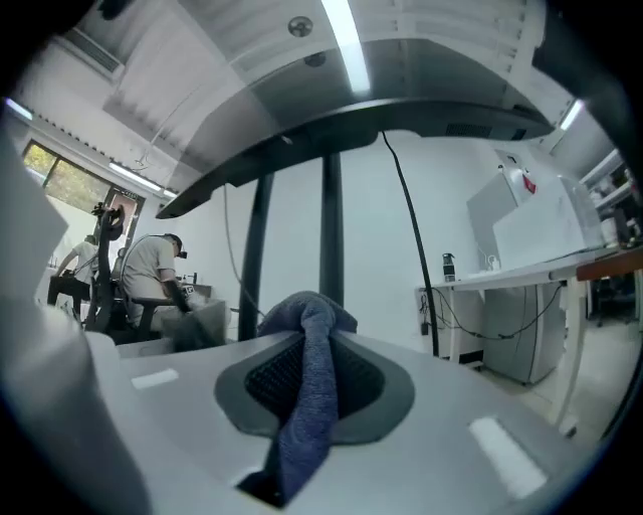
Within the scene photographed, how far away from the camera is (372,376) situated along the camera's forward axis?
0.06m

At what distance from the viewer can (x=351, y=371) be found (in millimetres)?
70

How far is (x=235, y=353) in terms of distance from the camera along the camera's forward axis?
61mm

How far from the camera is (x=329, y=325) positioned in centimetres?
9.7

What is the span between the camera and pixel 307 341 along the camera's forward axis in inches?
3.51

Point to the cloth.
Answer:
(310, 397)

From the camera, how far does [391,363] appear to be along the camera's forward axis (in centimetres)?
5.6

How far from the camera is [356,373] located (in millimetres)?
66

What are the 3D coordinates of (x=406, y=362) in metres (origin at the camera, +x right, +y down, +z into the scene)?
(0.038, 0.049, 0.056)

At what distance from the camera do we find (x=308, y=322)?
0.318 feet

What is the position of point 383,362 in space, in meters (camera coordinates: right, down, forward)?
(0.028, 0.049, 0.058)
